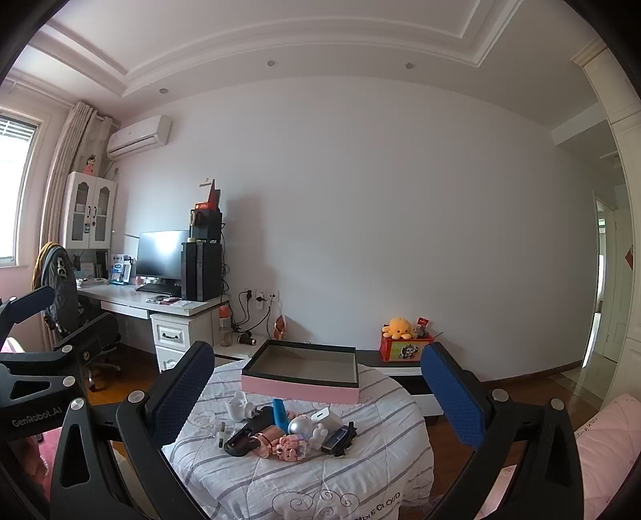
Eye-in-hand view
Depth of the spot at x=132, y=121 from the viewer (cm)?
178.5 cm
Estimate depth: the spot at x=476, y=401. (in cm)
6.4 cm
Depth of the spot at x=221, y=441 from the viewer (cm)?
34.5 cm
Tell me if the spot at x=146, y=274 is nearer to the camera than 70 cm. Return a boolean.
false
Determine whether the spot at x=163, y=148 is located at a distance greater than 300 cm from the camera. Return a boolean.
false
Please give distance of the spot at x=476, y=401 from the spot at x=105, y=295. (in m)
1.968 m
